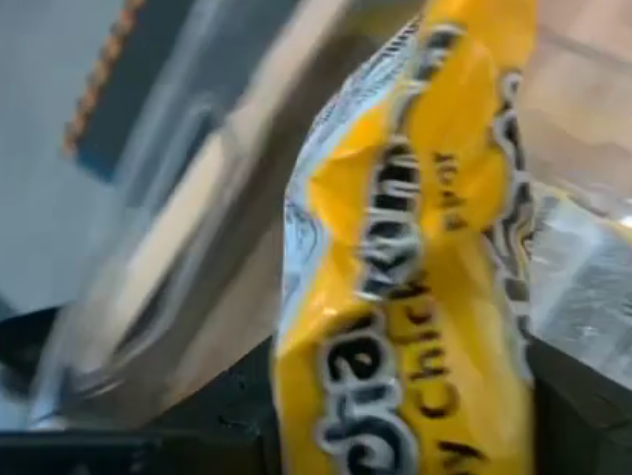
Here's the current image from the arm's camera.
[INFO] estimated depth of the yellow creamy chicken packet located at (x=415, y=268) (inches): 2.3
[INFO] spatial distance the spot at (x=40, y=345) to the yellow creamy chicken packet located at (x=415, y=268) (inches): 8.2
[INFO] the spot at (x=40, y=345)-the spot at (x=476, y=267) closer to camera: spot at (x=476, y=267)
[INFO] depth of the spot at (x=316, y=388) (inches): 2.4
